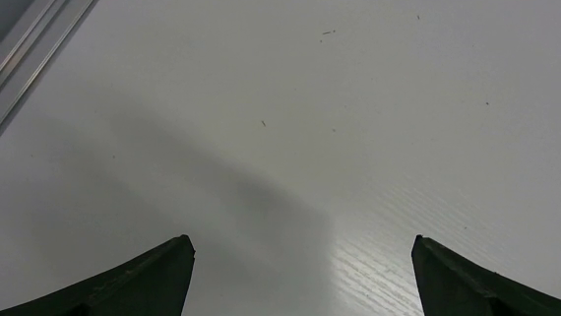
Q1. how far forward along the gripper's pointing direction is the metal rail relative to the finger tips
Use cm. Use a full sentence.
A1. The gripper's remaining advance to be level with the metal rail is 14.3 cm.

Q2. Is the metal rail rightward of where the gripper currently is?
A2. No.

